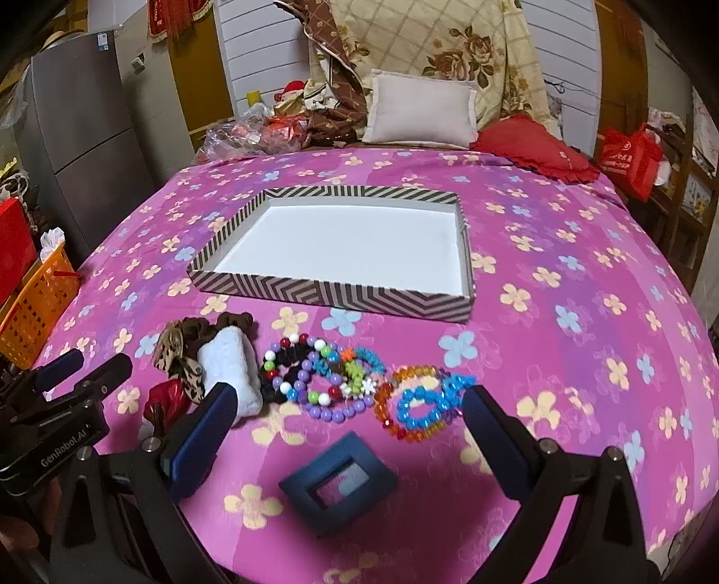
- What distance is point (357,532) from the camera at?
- It's roughly 0.139 meters from the lens.
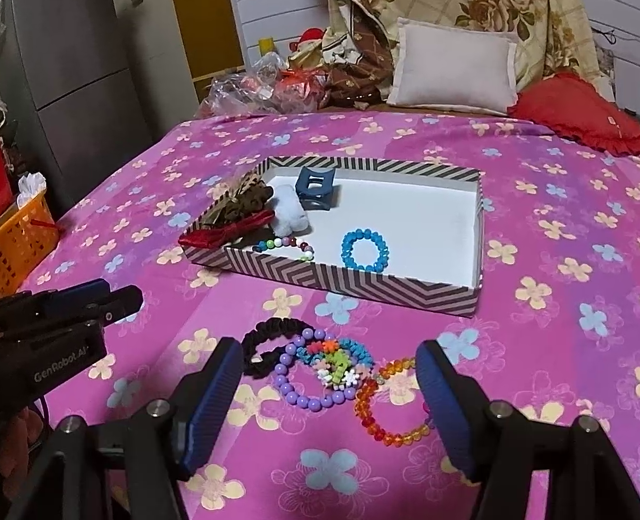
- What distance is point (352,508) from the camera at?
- It's roughly 0.158 meters from the lens.
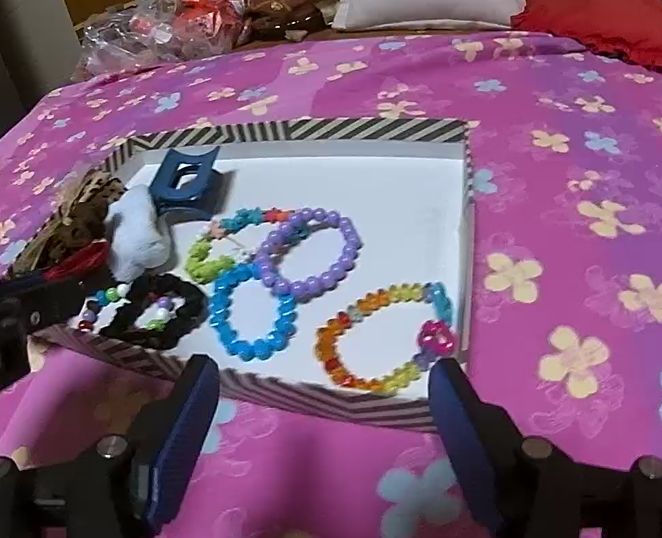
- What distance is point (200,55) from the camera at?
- It's roughly 0.763 meters from the lens.
